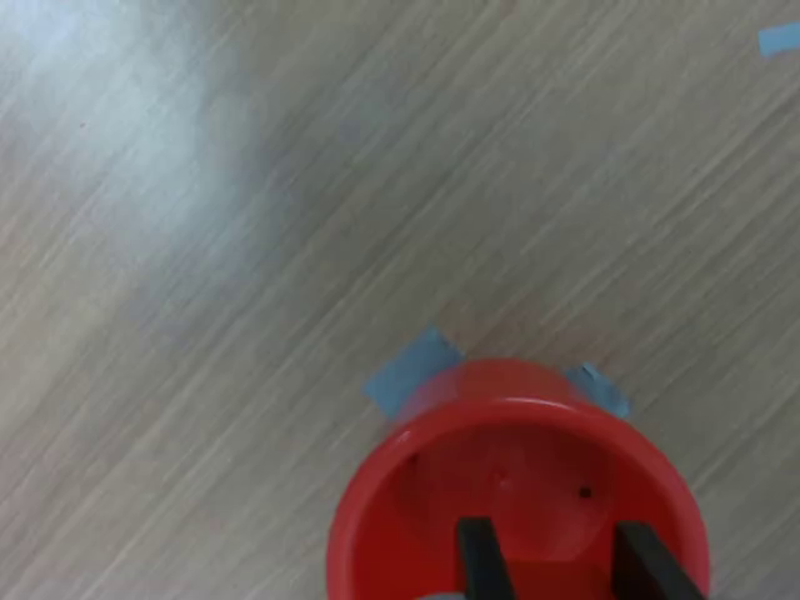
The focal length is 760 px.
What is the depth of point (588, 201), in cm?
24.8
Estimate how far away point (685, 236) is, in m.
0.25
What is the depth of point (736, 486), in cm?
26.2
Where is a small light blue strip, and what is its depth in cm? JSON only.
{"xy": [431, 355], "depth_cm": 26.0}
